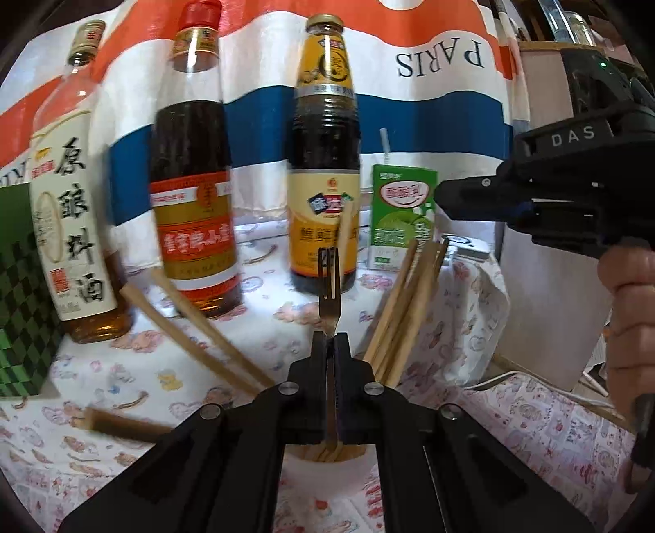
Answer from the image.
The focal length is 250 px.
Depth of the surface at <246, 245> from the viewer? Use inches. Tell me briefly.
=> The scene depth at the surface at <246, 245> is 10.1in.
Of the two, the surface at <185, 182> and the surface at <391, 346>, which one is farther back? Use a full sentence.
=> Looking at the surface at <185, 182> and the surface at <391, 346>, the one further back is the surface at <391, 346>.
Q: distance between the surface at <391, 346> and the surface at <209, 400>? Use inches. Use a full sentence.
=> Going straight from the surface at <391, 346> to the surface at <209, 400> covers 5.5in.
Report the depth value at the surface at <130, 406>. Use inches. Tell me briefly.
=> The depth of the surface at <130, 406> is 4.8in.
Tell me the distance between the camera and the surface at <341, 60>. Use inches. Use a full sentence.
=> The distance from the camera to the surface at <341, 60> is 5.5in.
